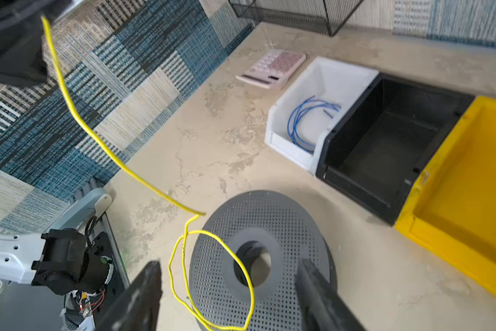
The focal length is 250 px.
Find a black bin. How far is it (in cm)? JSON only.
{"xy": [383, 143], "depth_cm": 40.8}
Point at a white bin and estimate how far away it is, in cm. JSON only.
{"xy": [334, 80], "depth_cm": 47.4}
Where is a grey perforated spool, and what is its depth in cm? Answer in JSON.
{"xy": [260, 216], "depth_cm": 36.5}
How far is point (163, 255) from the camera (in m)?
0.488
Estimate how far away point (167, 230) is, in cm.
51.7
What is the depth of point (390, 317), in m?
0.294
